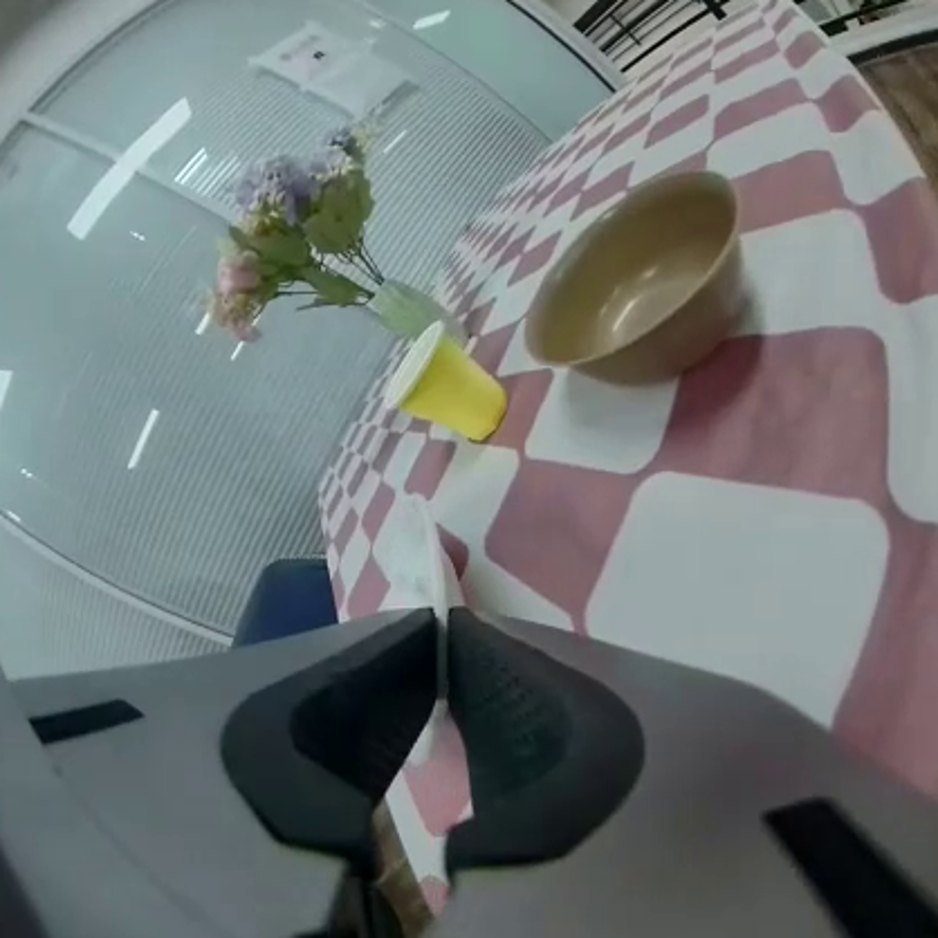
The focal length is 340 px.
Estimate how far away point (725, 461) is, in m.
0.107
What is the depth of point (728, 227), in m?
0.108
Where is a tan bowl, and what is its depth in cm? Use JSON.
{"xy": [647, 292], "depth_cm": 17.2}
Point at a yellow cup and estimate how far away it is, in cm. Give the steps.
Location: (438, 384)
Opposite edges: (422, 418), (477, 362)
Size in the image = sqrt((477 - 422)^2 + (418 - 362)^2) = 78 px
Physical size: about 5.8 cm
Distance from the camera = focal length * physical size / size in the image = 340 * 5.8 / 78 = 25.3 cm
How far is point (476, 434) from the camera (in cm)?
26.5
